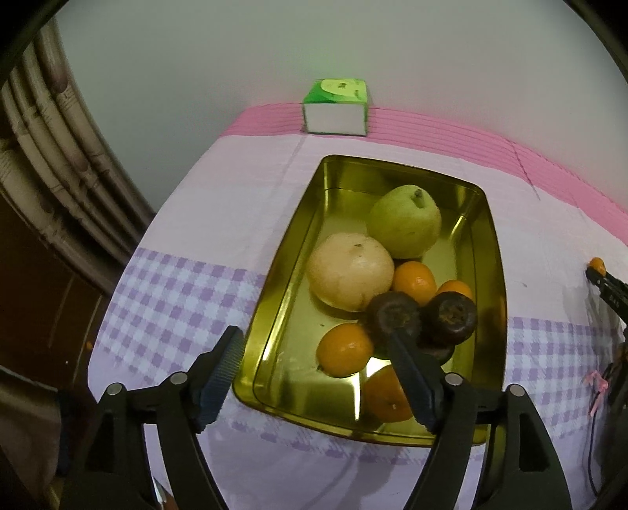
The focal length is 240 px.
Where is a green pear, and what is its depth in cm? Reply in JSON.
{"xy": [404, 220], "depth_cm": 16.9}
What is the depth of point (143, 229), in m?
0.872
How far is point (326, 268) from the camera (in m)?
0.167
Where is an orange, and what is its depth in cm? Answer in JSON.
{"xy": [345, 349], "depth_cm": 14.8}
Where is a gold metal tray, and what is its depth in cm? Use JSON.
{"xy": [280, 381], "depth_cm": 16.9}
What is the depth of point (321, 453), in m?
0.139
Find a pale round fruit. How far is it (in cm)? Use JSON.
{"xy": [349, 268], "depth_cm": 16.2}
